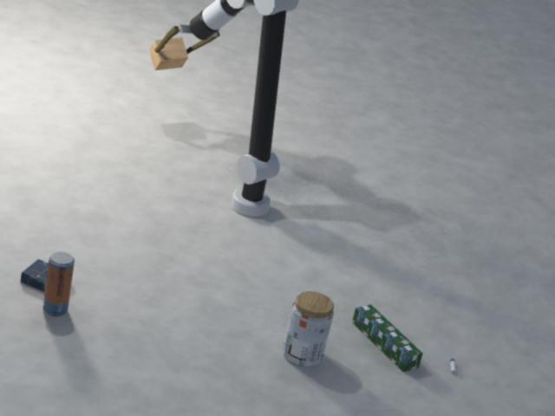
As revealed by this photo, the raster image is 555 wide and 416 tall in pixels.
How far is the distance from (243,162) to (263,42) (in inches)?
12.22

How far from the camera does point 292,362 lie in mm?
2908

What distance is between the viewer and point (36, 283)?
9.728 ft

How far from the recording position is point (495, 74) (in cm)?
450.6

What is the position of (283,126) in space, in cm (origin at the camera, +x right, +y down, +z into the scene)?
(1.6, -23.1, 388.1)

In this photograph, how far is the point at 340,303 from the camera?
3146 millimetres

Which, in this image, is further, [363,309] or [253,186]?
[253,186]

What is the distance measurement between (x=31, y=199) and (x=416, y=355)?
1004 millimetres

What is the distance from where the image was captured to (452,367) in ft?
9.828

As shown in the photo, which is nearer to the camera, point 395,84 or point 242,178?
point 242,178

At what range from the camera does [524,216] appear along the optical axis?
12.089 ft

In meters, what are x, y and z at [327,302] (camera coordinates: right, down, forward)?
(0.104, 0.199, 2.879)

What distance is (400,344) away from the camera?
9.760 ft

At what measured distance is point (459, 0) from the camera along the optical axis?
16.573 ft

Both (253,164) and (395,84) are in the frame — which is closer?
(253,164)

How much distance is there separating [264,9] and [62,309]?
850 millimetres

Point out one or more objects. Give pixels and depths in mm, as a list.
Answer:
- can (58, 283): 2852 mm
- jar (308, 328): 2856 mm

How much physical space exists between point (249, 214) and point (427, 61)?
4.317 feet
